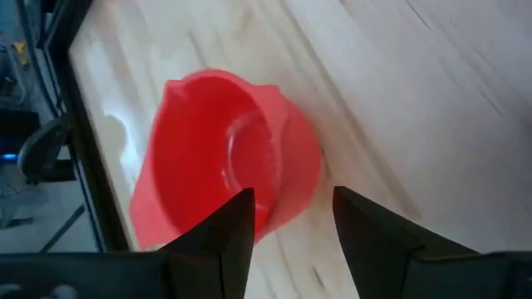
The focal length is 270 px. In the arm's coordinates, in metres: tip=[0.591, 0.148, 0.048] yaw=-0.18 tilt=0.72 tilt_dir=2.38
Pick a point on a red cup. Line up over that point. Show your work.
Red cup: pixel (222, 150)
Spot straight below the gripper: (293, 199)
Offset right in the image ≈ -0.066 m
Offset up in the image ≈ 0.022 m
Image right, in the arm's axes = (cos(yaw), sin(yaw)) = (cos(-0.18), sin(-0.18)) = (0.984, -0.179)
Image up, in the arm's axes = (-sin(yaw), cos(yaw)) = (0.179, 0.984)
Move = offset right × image right + offset up × image up = -0.066 × (0.984, -0.179) + 0.022 × (0.179, 0.984) = (-0.061, 0.033) m
New position = tip + move = (0.591, 0.148) + (-0.061, 0.033) = (0.530, 0.181) m
Distance to move = √((-0.061)² + 0.033²) = 0.069 m
Lined up before moving (within 0.02 m)? 0.069 ≥ 0.02, so no
